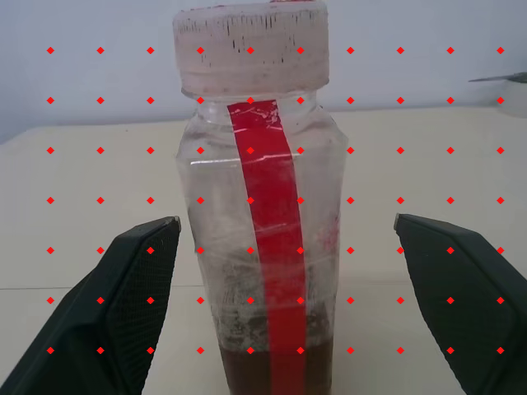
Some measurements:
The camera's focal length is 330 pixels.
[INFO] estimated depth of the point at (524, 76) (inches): 18.4
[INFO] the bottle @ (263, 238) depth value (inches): 3.4
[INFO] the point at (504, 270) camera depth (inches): 2.5
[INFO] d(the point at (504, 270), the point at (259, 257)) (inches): 2.2
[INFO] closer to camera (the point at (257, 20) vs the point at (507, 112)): point at (257, 20)
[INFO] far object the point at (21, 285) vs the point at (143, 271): point at (21, 285)
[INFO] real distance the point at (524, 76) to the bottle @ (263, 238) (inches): 22.4
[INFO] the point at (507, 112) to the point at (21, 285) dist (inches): 24.6
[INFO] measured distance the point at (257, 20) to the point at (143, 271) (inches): 2.3
